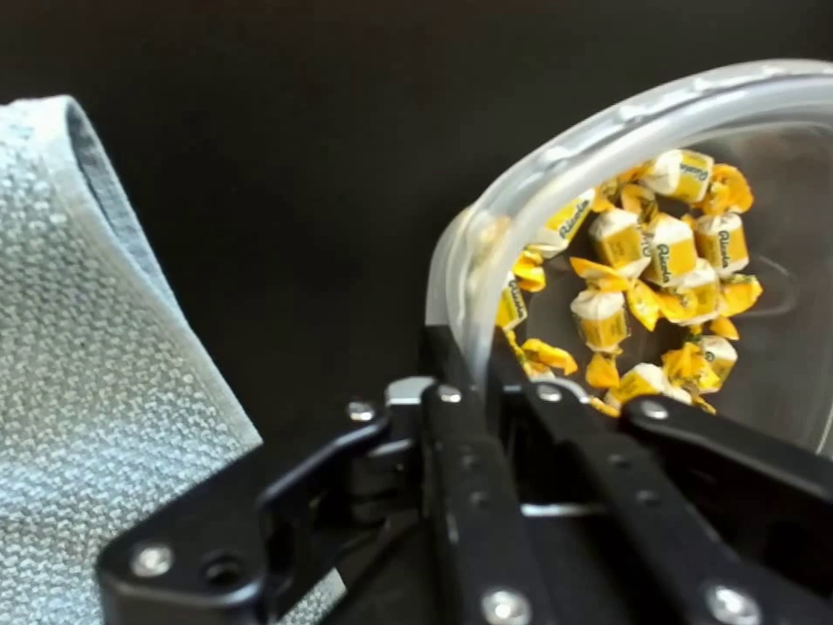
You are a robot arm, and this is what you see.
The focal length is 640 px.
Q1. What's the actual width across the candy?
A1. 15 millimeters.

